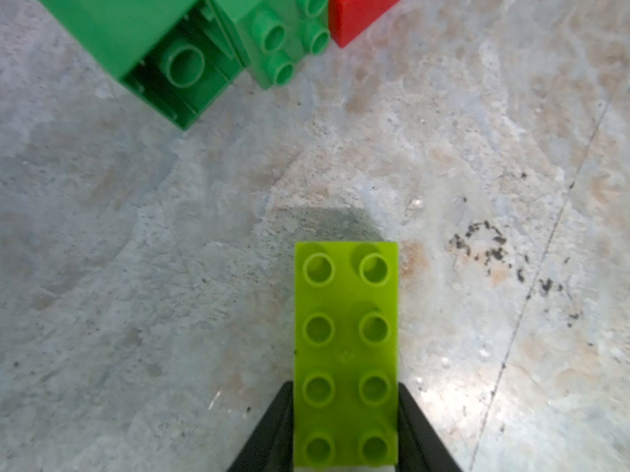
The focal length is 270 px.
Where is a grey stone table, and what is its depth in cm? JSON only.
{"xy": [131, 242], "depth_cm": 9.7}
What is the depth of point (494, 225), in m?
0.102
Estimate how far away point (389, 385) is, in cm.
7.7
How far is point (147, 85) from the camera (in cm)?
7.7
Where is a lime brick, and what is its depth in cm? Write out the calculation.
Pixel: (345, 325)
Endpoints: (294, 355), (397, 355)
Size in the image = 397 - 294 = 103 px
Actual size: about 3.0 cm
Depth = focal length * actual size / size in the image = 270 * 3.0 / 103 = 7.9 cm
